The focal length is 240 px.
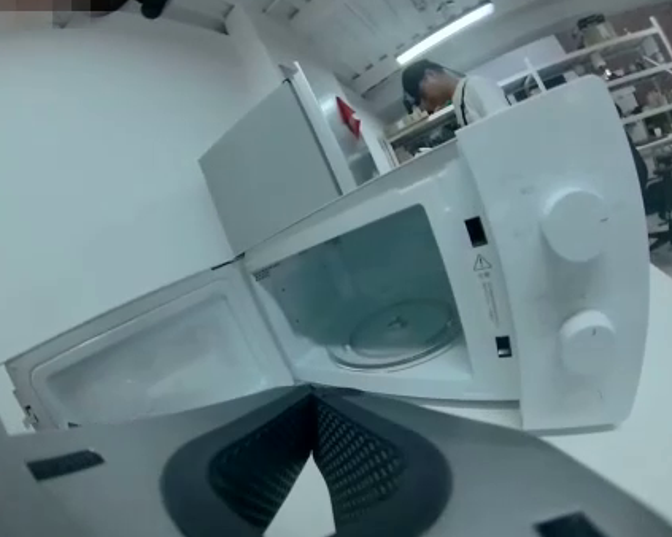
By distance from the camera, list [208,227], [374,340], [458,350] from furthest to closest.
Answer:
[208,227] > [374,340] > [458,350]

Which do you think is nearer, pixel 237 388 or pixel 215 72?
pixel 237 388

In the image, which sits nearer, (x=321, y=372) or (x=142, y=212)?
(x=321, y=372)

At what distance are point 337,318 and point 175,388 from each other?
327 mm

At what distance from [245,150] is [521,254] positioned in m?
0.838

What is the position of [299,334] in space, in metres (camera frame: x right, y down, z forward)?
(-0.065, 0.120, 0.423)

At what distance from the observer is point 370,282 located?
54.3 centimetres

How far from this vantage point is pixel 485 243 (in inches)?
6.64

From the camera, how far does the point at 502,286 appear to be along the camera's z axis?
0.170 meters

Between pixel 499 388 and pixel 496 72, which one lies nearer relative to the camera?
pixel 499 388

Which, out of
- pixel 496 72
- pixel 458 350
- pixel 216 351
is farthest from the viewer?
pixel 496 72

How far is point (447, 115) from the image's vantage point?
97.33 inches

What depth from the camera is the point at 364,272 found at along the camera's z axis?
1.787 feet

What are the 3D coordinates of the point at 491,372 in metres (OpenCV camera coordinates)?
(0.147, 0.096, 0.197)

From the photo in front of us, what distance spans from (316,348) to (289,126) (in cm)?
63.2

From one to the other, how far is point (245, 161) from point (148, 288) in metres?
0.559

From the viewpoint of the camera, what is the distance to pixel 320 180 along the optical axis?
26.44 inches

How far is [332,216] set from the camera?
9.39 inches

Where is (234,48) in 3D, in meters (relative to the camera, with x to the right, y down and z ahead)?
(-0.702, -1.615, 1.279)

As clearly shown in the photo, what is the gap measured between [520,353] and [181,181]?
1.138 metres

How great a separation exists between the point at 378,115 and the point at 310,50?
1.769 metres

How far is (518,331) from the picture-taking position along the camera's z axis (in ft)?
0.476

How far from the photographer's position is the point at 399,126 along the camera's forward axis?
2.788 m
